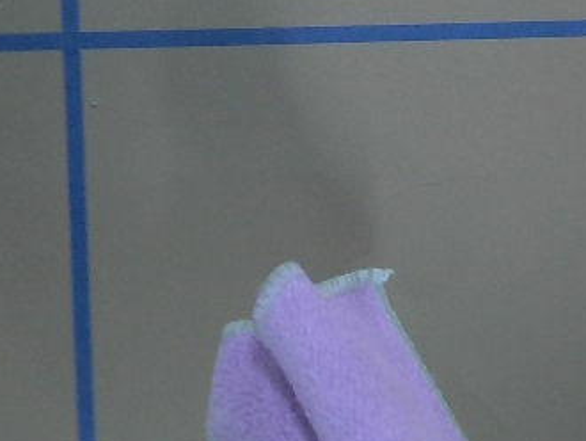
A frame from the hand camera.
1. How far is the spot at pixel (512,393) from me, looking through this camera (millimeters)? Digits only.
504
2. Is it more than 820 mm from the camera to the spot at pixel (482,278)? (Y/N)
N
3. Does the spot at pixel (253,271) sit beyond the 400 mm mark from the camera? (Y/N)
Y
